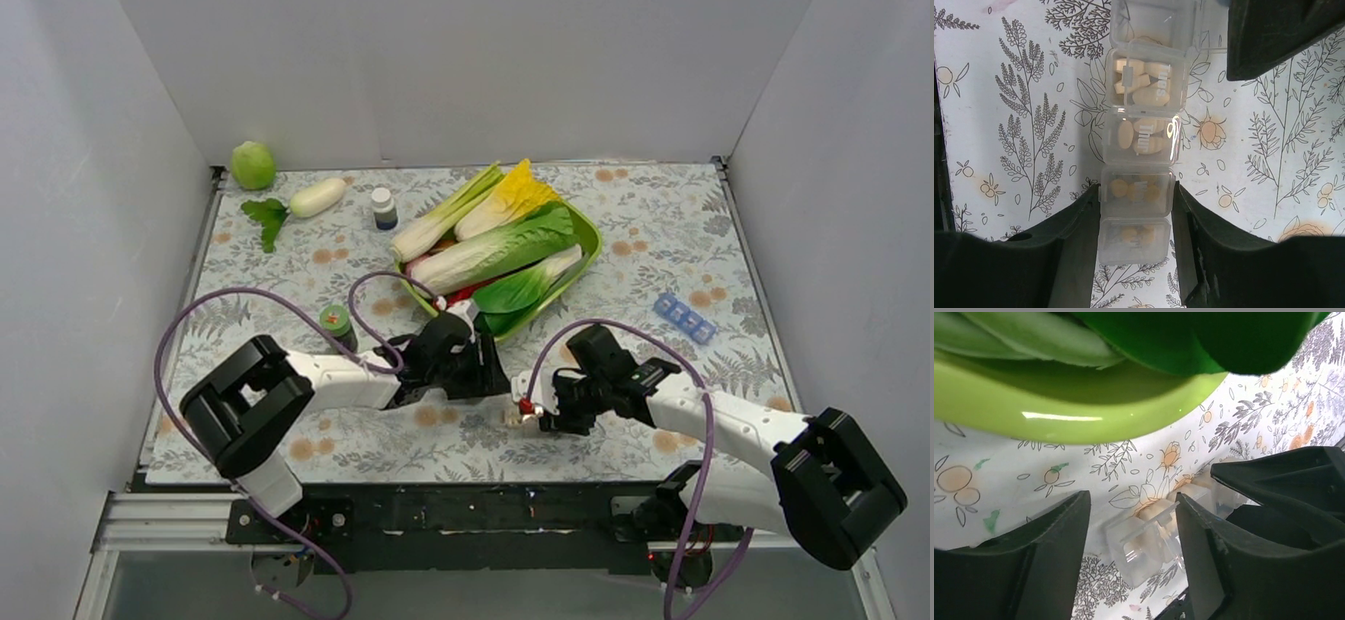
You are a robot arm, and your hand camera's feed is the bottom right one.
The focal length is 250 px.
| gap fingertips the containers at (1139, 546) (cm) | 5.0 |
